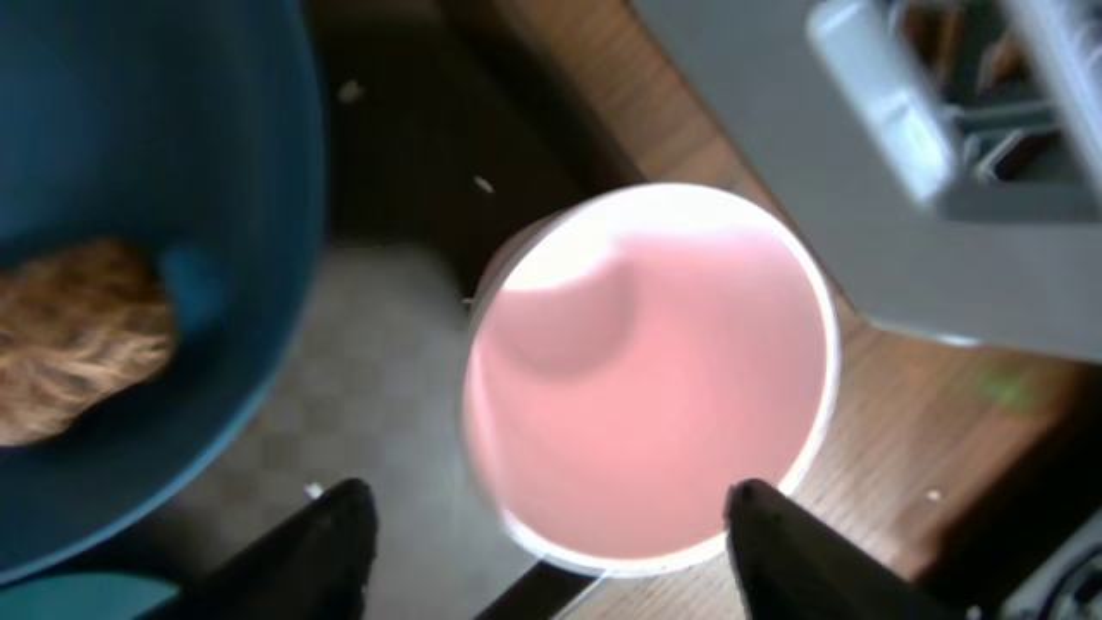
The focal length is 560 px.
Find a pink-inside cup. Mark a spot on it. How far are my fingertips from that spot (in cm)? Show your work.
Where the fingertips would meet: pixel (549, 508), depth: about 9.5 cm
Pink-inside cup: pixel (682, 290), depth: about 14.5 cm
Forward = object depth - fingertip depth = 14.5 - 9.5 = 5.0 cm
Right of the fingertips: about 3.4 cm
Down from the fingertips: about -3.9 cm
Total distance = sqrt(forward^2 + right^2 + down^2) = sqrt(5.0^2 + 3.4^2 + (-3.9)^2) = 7.2 cm
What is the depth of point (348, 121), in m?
0.161
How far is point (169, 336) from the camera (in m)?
0.146
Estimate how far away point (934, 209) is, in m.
0.141
